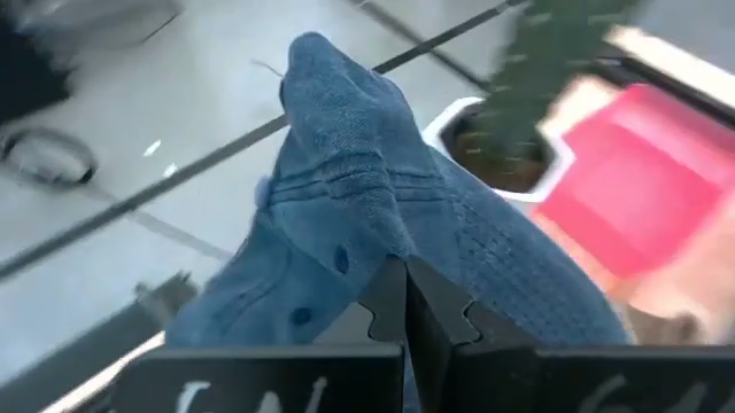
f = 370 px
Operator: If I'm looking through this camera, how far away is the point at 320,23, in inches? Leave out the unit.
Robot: 90.0
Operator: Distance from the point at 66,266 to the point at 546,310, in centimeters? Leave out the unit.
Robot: 179.9
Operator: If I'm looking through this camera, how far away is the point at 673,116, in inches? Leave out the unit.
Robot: 21.5
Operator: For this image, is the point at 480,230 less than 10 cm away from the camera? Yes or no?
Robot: No
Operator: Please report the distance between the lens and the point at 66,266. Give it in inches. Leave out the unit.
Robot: 56.0
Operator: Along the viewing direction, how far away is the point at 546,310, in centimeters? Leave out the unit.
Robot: 13.6
